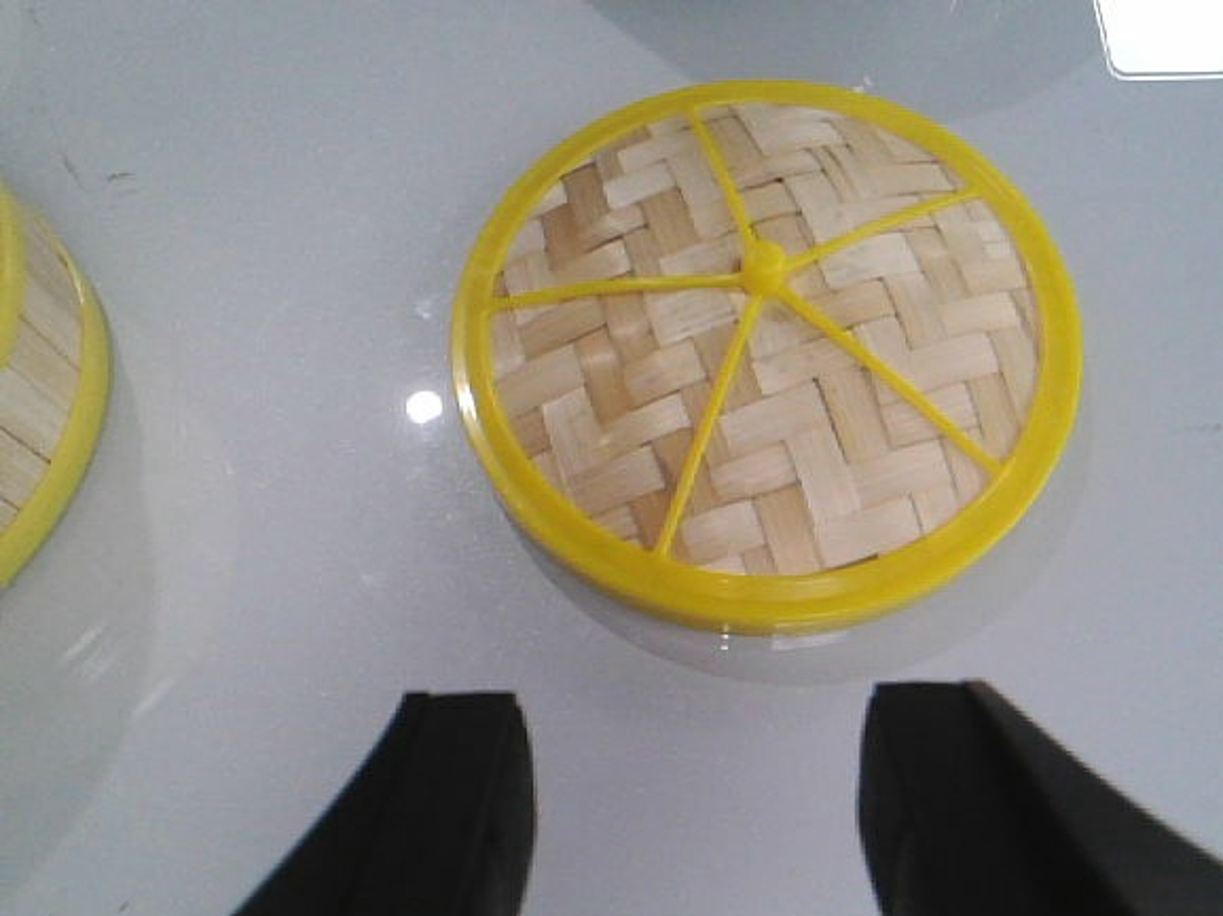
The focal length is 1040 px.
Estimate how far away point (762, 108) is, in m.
0.405
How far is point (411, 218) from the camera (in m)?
0.415
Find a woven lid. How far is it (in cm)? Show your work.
Location: (764, 333)
Edges: (499, 487), (1035, 220)
Size in the image = sqrt((1035 - 499)**2 + (487 - 220)**2) = 599 px
Physical size ~ 21.6 cm
Distance = focal length * physical size / size in the image = 1040 * 21.6 / 599 = 37.5 cm
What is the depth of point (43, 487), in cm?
35.0
